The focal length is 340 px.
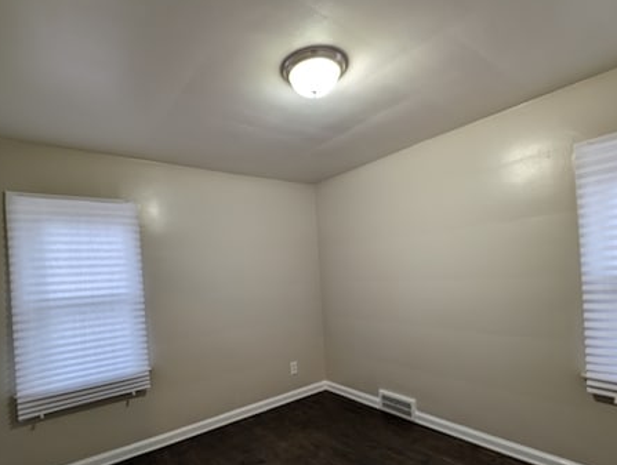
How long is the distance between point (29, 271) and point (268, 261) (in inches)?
79.9

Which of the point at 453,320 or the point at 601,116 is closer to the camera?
the point at 601,116

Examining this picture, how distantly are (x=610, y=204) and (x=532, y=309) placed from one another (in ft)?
2.49

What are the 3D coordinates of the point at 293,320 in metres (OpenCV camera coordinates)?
(-0.18, 1.01, 3.67)

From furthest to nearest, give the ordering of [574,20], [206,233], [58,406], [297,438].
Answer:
[206,233]
[297,438]
[58,406]
[574,20]

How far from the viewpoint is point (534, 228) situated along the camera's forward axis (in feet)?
7.79

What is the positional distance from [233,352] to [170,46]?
255 centimetres

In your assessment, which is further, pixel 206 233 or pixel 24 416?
pixel 206 233

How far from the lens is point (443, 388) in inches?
108

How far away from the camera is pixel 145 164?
2.89m

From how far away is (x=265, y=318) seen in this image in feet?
11.3

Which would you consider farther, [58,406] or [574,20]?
[58,406]

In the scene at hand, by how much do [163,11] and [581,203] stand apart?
242cm

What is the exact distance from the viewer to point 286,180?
385cm

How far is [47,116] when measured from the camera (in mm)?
2083

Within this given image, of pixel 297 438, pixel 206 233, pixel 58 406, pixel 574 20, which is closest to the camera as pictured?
pixel 574 20

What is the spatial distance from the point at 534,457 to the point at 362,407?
4.77 feet

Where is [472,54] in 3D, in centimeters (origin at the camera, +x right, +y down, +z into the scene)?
(83, -89, 191)

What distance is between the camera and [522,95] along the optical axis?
7.81 ft

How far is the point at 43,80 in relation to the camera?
1.75 m

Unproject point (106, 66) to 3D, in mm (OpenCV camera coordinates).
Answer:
(-989, -790, 1696)

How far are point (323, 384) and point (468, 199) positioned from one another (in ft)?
8.25

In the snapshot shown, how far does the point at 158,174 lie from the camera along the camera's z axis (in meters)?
2.94
